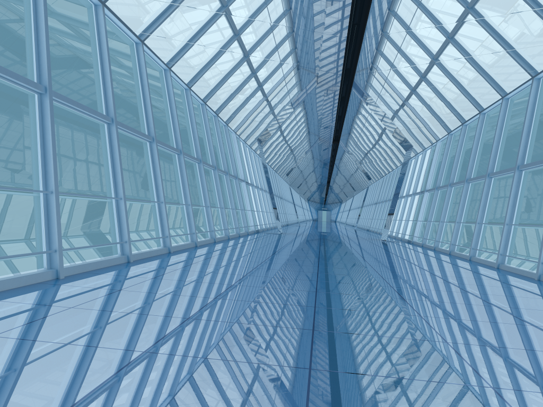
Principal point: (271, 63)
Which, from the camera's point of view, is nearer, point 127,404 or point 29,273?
point 127,404

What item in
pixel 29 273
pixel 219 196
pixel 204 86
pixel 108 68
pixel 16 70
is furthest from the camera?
pixel 16 70

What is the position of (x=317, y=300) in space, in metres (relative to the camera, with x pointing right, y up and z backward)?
(0.49, -2.53, -4.80)

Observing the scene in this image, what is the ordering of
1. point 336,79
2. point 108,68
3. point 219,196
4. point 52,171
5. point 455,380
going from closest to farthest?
point 455,380
point 52,171
point 108,68
point 336,79
point 219,196

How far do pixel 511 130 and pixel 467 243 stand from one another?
892 centimetres

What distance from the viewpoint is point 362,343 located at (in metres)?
3.22

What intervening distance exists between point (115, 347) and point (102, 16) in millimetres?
6639

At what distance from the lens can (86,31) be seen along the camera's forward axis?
41.1 m

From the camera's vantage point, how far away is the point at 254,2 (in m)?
6.74

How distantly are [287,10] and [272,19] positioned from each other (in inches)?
21.1

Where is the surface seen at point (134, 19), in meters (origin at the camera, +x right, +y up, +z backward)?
(-2.76, 0.88, -9.05)

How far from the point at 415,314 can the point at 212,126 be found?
28.8 m

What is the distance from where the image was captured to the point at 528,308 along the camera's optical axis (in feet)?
16.7

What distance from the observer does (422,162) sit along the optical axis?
2088cm

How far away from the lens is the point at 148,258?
7695mm

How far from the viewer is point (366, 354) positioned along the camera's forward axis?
9.72 ft

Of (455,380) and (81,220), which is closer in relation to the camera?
(455,380)

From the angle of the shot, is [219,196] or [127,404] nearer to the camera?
[127,404]

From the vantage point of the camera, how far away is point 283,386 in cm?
233

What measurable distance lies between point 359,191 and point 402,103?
48.1 m

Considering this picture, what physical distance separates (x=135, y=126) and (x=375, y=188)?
2087cm

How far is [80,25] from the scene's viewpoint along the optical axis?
41636mm

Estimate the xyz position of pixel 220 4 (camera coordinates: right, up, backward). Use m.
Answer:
(-0.82, 0.94, -7.16)
